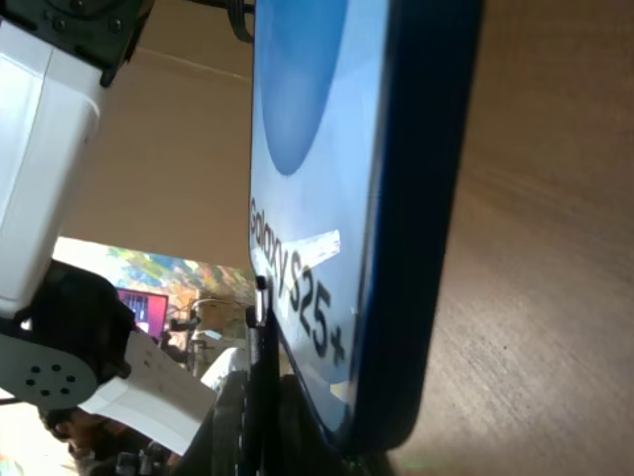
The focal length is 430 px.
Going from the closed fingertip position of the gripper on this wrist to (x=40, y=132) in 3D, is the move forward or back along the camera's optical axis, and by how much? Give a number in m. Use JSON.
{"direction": "forward", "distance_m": 0.132}

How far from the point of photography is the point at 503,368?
0.36 meters

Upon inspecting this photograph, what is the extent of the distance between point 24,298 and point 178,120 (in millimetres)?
588

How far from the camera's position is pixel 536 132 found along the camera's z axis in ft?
1.22

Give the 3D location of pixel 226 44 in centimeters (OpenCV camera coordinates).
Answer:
(-16.6, -35.3, 76.5)

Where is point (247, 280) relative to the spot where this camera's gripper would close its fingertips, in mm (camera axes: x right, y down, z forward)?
(-395, 214, 2364)

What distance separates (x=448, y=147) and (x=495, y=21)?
0.49 metres

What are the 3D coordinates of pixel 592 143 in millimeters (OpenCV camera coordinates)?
(195, -67, 324)

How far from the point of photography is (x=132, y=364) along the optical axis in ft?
1.08

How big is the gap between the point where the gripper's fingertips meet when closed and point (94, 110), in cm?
20.9

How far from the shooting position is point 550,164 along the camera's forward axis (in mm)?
354

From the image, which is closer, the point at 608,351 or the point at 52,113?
the point at 52,113

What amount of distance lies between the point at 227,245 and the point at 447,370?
593mm

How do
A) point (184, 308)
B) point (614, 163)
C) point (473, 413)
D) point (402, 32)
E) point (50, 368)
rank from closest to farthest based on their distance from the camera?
point (402, 32) → point (50, 368) → point (614, 163) → point (473, 413) → point (184, 308)

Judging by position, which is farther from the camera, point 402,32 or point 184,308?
point 184,308

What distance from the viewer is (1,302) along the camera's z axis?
0.855 ft

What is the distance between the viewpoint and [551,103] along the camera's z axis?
364 millimetres

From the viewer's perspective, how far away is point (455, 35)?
1.21 inches

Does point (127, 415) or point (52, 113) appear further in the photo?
point (127, 415)

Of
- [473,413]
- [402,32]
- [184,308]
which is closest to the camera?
[402,32]

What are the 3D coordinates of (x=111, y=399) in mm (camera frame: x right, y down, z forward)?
(-163, 129, 324)

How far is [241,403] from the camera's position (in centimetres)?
7.5

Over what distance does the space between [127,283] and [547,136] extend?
2394 millimetres

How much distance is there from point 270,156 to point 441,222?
0.156ft

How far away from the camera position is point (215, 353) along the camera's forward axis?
2.12 m

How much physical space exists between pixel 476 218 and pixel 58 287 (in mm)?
367

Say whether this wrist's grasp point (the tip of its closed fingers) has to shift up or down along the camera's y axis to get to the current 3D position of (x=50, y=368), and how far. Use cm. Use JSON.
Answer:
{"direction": "down", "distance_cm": 5.7}
